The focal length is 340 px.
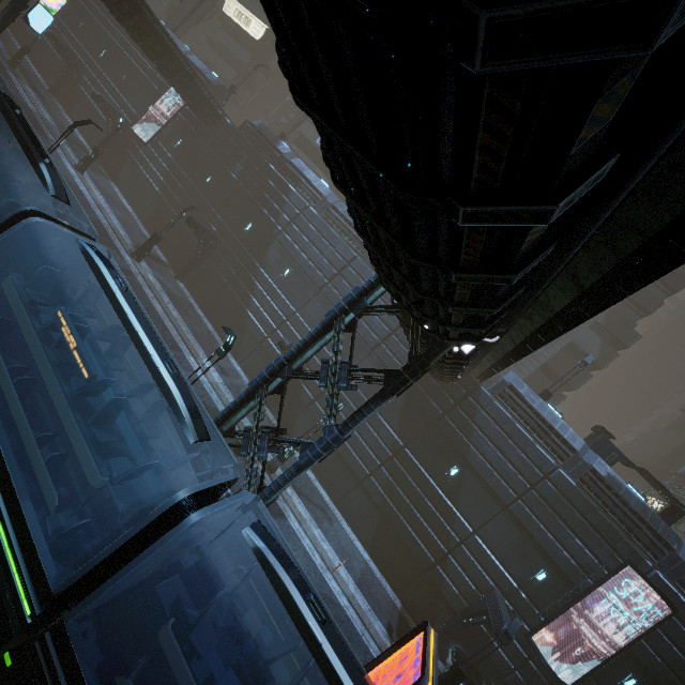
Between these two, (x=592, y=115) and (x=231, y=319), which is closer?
(x=592, y=115)

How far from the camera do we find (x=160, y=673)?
685 centimetres

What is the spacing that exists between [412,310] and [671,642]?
2251cm

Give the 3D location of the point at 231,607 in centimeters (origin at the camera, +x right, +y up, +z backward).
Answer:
(-225, -537, -694)

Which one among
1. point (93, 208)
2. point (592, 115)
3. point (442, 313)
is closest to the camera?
point (592, 115)

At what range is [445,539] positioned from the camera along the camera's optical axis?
19.8m

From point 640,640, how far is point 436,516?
1059cm

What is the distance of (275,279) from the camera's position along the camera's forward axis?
1033 inches

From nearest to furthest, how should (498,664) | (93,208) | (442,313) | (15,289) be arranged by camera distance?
(442,313)
(15,289)
(498,664)
(93,208)

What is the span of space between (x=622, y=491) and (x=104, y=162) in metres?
49.1

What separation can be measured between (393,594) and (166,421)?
53.8ft

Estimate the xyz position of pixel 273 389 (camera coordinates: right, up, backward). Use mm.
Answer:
(-2162, -1458, -10727)

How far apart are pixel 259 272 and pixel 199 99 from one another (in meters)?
16.0

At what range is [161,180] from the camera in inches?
1225

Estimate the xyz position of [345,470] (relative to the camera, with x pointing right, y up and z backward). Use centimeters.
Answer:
(17, -832, -2228)

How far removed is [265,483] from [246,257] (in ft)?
56.7

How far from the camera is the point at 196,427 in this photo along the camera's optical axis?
709cm

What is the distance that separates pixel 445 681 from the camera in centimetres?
1465

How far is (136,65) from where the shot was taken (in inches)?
1375

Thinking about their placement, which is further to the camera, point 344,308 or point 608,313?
point 608,313

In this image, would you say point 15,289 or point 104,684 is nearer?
point 104,684

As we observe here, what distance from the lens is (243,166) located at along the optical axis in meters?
28.9

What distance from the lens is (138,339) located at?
25.2ft
